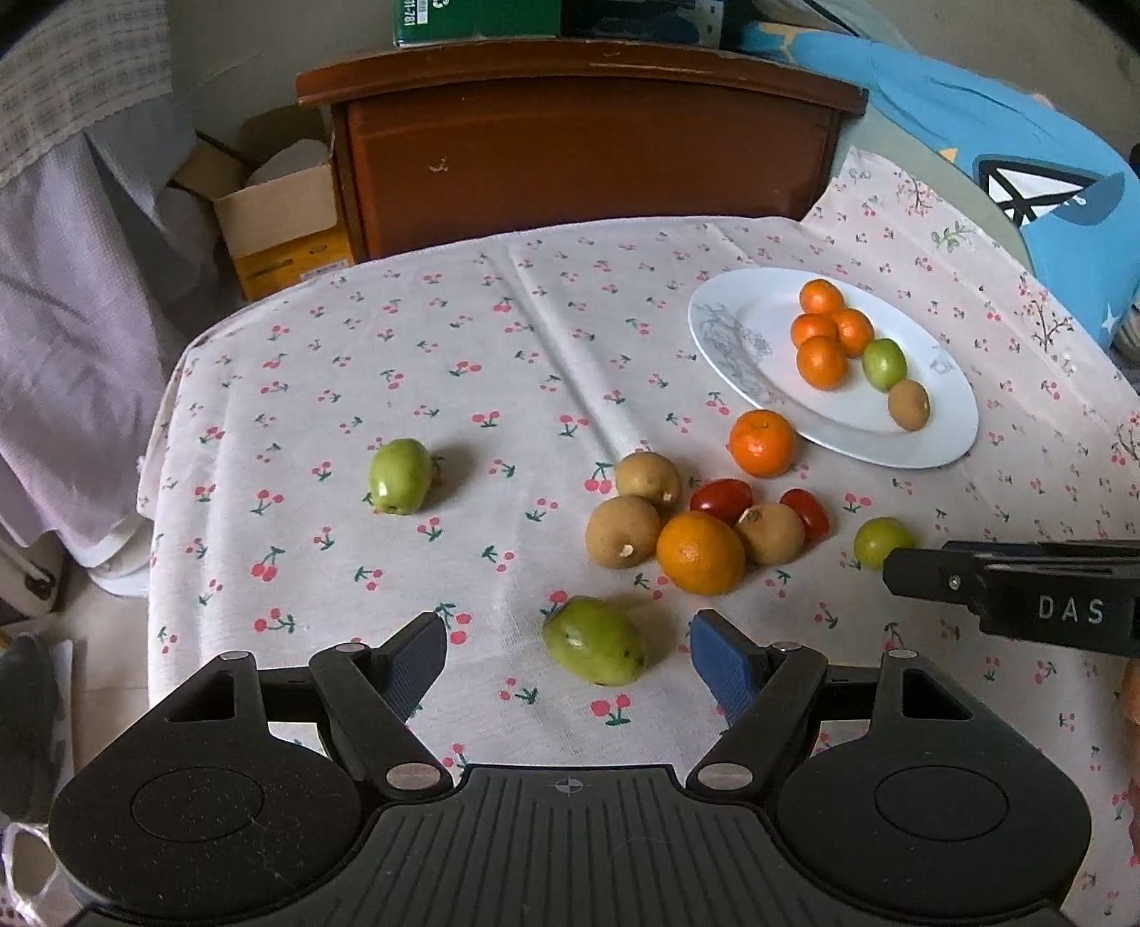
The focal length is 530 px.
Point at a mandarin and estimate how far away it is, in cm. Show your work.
Location: (761, 443)
Edges: (756, 478), (768, 411)
Span in pixels = sqrt((768 - 756)^2 + (478 - 411)^2) = 68 px
Physical span: about 3.2 cm
Depth = focal length * physical span / span in pixels = 530 * 3.2 / 68 = 24.9 cm
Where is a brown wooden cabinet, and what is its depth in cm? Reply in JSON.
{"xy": [584, 143], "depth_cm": 35.1}
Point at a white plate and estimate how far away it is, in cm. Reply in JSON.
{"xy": [727, 343], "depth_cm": 29.4}
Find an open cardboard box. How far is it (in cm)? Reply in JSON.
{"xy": [285, 214], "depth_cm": 40.8}
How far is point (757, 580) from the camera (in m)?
0.20
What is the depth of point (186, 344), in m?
0.41
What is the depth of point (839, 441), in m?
0.24
